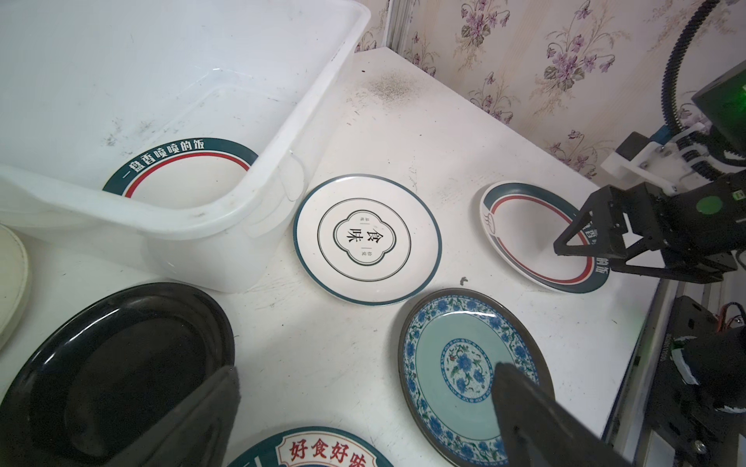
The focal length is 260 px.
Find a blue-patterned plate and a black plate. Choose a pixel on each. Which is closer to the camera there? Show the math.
Blue-patterned plate: at (455, 364), depth: about 26.0 cm
Black plate: at (121, 355), depth: about 22.0 cm
Compare the depths: 22.0 < 26.0
Closer: black plate
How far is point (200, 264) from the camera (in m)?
0.209
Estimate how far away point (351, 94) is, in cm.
52.6
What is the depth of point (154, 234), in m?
0.138
